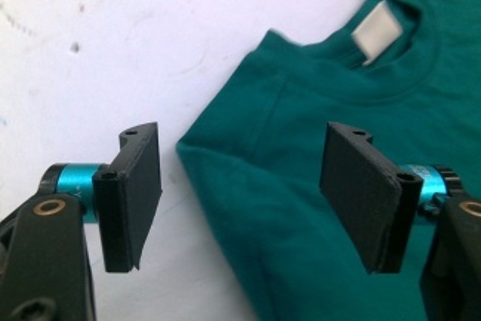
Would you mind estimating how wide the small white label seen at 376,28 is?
2.8 cm

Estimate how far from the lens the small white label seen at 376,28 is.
18.9 cm

